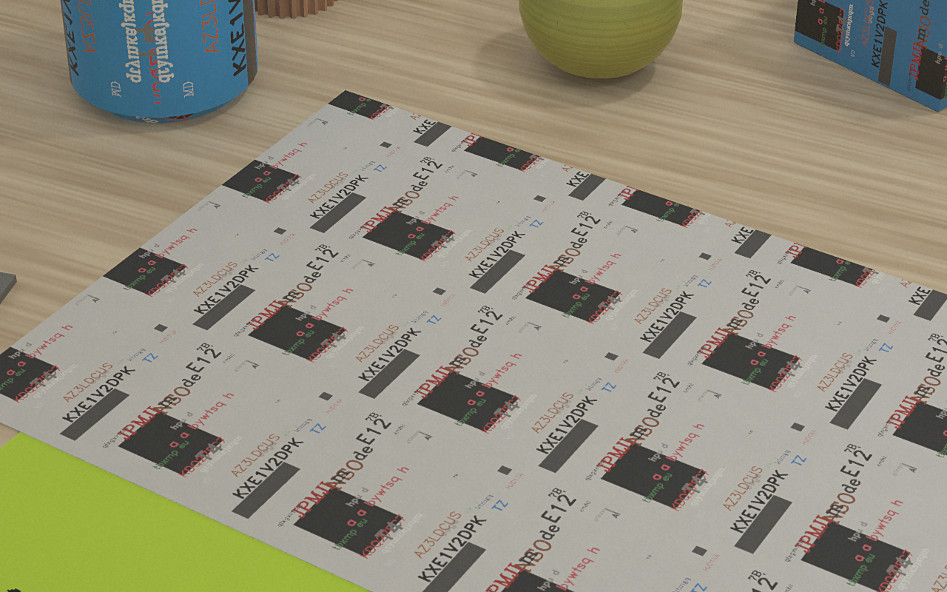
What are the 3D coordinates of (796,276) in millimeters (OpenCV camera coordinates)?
(104, -6, 704)

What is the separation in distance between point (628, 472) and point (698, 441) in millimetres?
25

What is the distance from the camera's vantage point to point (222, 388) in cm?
65.7

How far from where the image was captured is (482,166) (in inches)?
29.75

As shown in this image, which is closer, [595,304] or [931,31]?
[595,304]

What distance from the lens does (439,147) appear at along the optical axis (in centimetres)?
76.5

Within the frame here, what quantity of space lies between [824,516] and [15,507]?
0.747ft

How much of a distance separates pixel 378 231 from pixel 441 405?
0.093 m

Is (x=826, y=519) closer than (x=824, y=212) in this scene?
Yes

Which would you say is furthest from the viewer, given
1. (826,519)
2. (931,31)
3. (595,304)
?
(931,31)

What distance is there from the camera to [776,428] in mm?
643

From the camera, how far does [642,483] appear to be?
623mm

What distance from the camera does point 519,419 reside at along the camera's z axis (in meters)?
0.646

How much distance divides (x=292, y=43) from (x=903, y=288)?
259mm

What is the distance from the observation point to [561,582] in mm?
590

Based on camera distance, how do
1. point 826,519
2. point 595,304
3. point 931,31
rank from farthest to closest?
point 931,31, point 595,304, point 826,519

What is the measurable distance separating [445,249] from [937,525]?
19.2cm

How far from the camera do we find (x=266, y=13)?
842mm

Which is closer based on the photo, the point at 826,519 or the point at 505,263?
the point at 826,519

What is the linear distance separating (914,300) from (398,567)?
0.666 feet

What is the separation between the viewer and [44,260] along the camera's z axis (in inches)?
27.98

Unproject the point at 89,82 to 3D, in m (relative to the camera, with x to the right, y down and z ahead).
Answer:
(-0.136, -0.076, 0.772)

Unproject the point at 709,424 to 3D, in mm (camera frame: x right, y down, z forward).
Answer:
(70, 38, 644)
